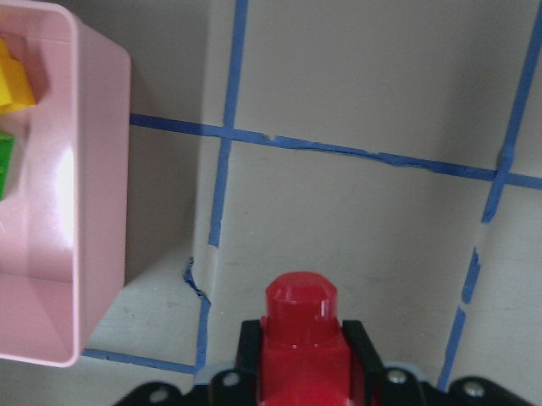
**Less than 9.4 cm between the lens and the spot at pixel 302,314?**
Nope

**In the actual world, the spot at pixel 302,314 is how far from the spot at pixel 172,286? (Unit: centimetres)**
Around 25 cm

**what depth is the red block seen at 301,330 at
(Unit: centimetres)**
Around 14 cm

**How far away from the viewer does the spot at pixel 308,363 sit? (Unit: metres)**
Around 0.14 m

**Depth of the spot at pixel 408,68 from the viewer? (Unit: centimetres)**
Around 31 cm

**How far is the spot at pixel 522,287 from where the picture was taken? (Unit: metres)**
Around 0.35 m

